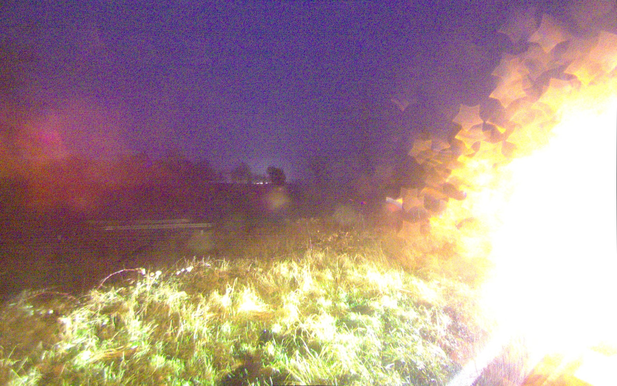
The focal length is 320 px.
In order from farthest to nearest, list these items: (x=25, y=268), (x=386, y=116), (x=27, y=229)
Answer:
(x=27, y=229) → (x=25, y=268) → (x=386, y=116)

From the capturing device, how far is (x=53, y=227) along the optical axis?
34.3 m

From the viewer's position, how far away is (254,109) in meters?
2.09

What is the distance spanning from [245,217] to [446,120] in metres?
44.8

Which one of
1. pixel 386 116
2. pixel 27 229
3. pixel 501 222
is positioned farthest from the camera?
pixel 27 229

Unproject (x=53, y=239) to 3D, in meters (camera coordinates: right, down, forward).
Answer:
(-19.85, 3.79, 25.27)

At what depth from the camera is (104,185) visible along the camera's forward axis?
246ft

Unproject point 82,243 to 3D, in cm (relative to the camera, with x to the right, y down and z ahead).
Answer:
(-1645, 383, 2367)

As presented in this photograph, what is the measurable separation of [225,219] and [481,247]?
37409mm

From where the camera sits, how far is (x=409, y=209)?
58.8m

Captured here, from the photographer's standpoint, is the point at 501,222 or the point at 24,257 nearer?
the point at 501,222

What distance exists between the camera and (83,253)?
862 inches

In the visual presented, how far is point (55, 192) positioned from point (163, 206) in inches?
865

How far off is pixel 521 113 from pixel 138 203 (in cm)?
9205

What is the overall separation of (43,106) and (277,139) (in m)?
22.7

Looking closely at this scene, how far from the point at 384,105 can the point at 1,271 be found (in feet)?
72.4

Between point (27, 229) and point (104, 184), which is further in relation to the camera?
point (104, 184)

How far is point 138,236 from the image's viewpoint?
2718cm

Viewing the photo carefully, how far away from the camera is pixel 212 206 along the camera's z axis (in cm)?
6693

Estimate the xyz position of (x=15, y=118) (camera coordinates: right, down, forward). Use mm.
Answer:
(-15830, -3757, 17512)

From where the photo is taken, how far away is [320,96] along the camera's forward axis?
2153 mm

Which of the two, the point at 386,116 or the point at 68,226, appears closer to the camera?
the point at 386,116

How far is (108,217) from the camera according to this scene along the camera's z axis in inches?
1618
